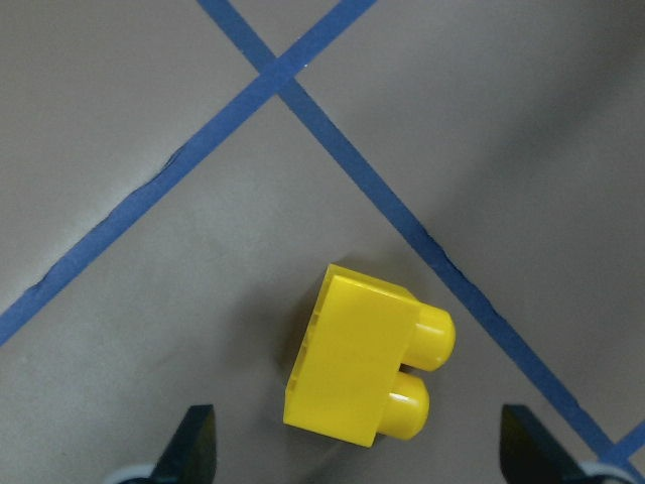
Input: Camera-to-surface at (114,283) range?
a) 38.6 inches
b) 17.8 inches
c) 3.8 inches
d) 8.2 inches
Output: d)
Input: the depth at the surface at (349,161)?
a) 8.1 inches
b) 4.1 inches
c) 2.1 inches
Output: a)
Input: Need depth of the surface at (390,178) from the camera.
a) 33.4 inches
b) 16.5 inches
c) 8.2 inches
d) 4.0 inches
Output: c)
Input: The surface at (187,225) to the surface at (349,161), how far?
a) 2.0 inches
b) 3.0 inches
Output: b)
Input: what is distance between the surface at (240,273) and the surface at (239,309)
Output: 0.6 inches
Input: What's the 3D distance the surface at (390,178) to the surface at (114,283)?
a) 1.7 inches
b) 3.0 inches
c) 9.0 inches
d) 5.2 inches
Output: d)
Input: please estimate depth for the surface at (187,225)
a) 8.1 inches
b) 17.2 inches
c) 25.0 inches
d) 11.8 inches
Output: a)
